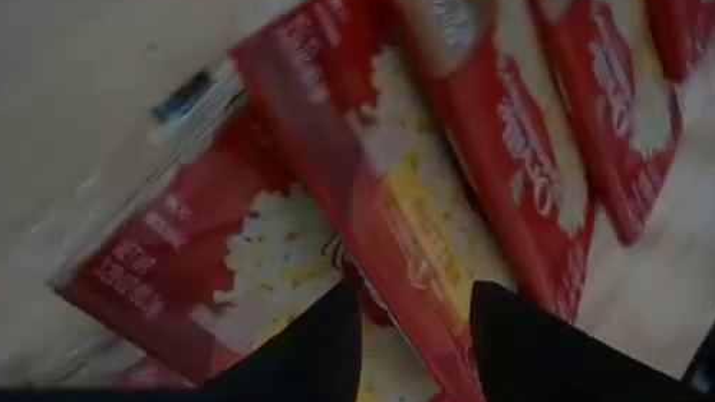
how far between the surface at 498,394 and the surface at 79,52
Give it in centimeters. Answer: 12.5 cm or so.
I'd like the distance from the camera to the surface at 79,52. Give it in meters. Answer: It's 0.120 m away.
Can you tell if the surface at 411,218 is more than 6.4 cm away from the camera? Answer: yes
